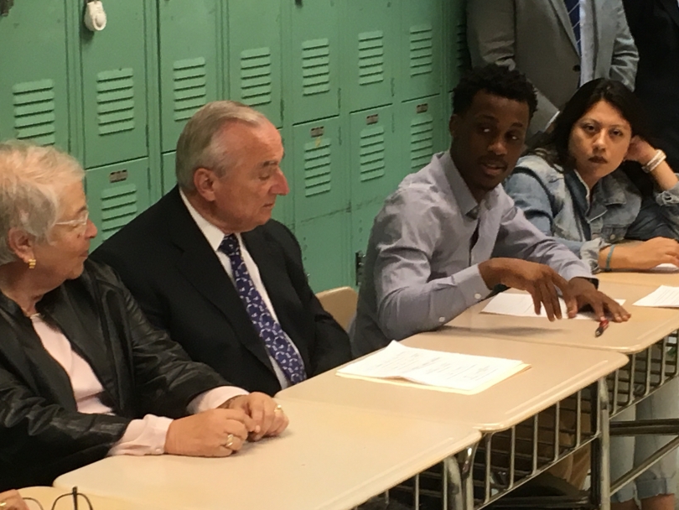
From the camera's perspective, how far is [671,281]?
11.5 ft

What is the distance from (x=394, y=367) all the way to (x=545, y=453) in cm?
63

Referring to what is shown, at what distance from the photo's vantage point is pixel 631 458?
355 centimetres

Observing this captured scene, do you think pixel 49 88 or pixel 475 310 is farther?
pixel 49 88

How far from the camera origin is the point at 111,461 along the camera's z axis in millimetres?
2205

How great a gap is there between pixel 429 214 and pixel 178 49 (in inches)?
59.3

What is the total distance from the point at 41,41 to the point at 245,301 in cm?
138

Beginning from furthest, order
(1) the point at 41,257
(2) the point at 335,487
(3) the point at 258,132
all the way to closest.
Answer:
1. (3) the point at 258,132
2. (1) the point at 41,257
3. (2) the point at 335,487

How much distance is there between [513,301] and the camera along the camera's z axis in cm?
327

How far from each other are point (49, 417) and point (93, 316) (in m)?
0.32

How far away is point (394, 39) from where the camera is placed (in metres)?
5.39

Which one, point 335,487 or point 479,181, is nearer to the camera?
point 335,487

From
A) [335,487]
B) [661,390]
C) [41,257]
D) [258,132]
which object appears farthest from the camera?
[661,390]

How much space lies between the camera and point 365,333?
10.6 ft

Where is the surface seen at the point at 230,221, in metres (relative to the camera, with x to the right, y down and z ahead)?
(-0.24, -0.07, 2.86)

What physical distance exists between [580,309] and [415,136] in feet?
8.35

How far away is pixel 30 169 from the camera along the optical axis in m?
2.42

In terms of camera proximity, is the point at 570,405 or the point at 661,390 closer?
the point at 570,405

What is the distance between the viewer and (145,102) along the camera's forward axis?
426cm

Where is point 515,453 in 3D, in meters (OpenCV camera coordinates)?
(0.38, 0.43, 2.87)

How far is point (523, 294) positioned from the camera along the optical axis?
3.34 metres

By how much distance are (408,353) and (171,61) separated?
1887 mm

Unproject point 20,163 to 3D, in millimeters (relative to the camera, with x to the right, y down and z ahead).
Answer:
(-582, -168, 2411)
